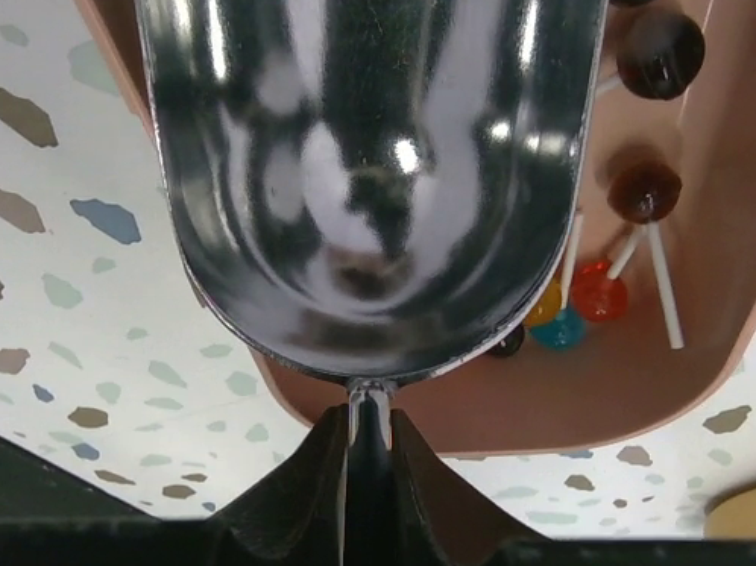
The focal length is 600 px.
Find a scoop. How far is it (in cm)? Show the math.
Pixel: (369, 128)
Edge pixels: (169, 194), (574, 194)
Span in pixels = 574 - 169 = 405 px
Actual span ≈ 6.2 cm
Depth = focal length * actual span / span in pixels = 600 * 6.2 / 405 = 9.2 cm
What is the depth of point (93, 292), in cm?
18.0
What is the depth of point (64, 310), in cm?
18.8
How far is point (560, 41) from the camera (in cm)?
8.2
